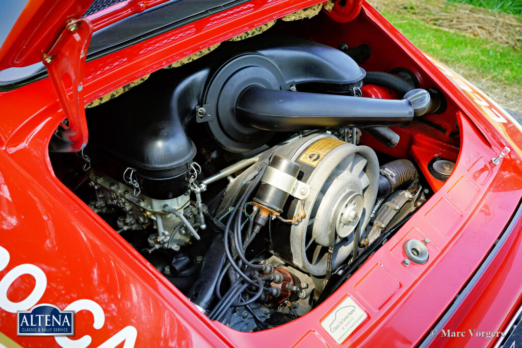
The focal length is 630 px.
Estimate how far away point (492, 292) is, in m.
1.04
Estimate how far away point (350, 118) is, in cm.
110.5
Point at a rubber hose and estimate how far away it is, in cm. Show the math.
Pixel: (388, 81)
Edges: (365, 76), (414, 88)
Apparent size = √((414 - 365)² + (88 - 76)²) = 50 px
True size ≈ 11.1 cm
Depth = focal length · true size / apparent size = 630 · 11.1 / 50 = 139.9 cm
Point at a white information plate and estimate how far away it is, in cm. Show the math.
Pixel: (343, 320)
Edges: (330, 333), (358, 305)
Apparent size = √((358 - 330)² + (333 - 305)²) = 40 px
True size ≈ 6.0 cm
Depth = focal length · true size / apparent size = 630 · 6.0 / 40 = 94.5 cm
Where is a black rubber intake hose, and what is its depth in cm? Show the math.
Pixel: (317, 110)
Edges: (235, 107), (412, 113)
Apparent size = √((412 - 235)² + (113 - 107)²) = 177 px
True size ≈ 30.2 cm
Depth = focal length · true size / apparent size = 630 · 30.2 / 177 = 107.5 cm
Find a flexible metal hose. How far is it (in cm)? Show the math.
Pixel: (397, 177)
Edges: (379, 184), (416, 169)
Apparent size = √((416 - 379)² + (184 - 169)²) = 40 px
True size ≈ 8.4 cm
Depth = focal length · true size / apparent size = 630 · 8.4 / 40 = 132.3 cm
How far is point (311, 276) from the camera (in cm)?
115.4
